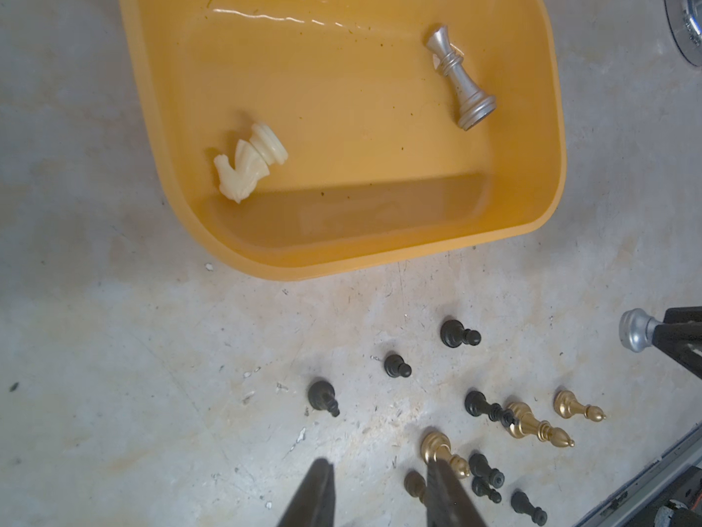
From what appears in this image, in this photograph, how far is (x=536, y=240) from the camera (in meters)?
0.302

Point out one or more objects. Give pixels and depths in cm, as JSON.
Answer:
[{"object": "counter", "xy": [38, 327], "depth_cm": 16.7}, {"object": "storage box", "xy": [348, 208], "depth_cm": 22.7}, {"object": "cream knight", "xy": [246, 163], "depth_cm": 19.1}]

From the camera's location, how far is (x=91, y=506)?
172 millimetres

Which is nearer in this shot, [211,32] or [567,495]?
[211,32]

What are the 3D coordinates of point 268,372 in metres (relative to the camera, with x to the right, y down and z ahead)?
(-0.050, 0.064, 0.207)

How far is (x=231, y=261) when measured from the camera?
0.142 meters

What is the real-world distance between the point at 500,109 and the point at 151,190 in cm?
24.7

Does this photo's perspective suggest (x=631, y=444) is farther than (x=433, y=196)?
Yes

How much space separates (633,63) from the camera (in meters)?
0.370

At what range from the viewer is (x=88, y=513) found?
0.561 feet

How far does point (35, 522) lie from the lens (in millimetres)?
163

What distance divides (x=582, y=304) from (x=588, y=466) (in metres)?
0.159

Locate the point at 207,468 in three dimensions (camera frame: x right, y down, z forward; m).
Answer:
(-0.082, 0.111, 0.192)

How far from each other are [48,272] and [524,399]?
0.348 meters

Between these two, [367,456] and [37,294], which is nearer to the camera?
[37,294]

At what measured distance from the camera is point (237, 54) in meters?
0.204

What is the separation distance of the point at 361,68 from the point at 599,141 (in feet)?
0.904

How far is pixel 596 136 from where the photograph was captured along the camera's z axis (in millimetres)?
340
